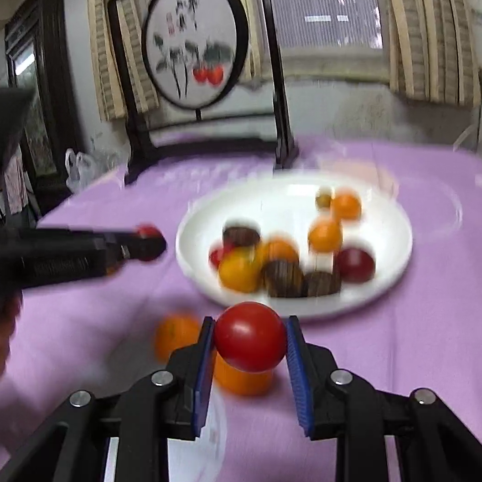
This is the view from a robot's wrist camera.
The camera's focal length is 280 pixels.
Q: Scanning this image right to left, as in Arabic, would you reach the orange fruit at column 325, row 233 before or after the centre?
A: Before
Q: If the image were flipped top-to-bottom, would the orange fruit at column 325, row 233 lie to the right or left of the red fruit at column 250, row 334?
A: Right
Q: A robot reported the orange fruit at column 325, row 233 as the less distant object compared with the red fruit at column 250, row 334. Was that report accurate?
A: No
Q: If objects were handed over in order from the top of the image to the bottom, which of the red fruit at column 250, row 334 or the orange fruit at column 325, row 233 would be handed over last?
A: The red fruit
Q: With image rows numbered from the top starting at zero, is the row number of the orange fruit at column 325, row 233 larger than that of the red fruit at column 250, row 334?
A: No
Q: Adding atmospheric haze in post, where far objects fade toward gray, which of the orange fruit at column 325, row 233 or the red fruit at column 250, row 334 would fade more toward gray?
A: The orange fruit
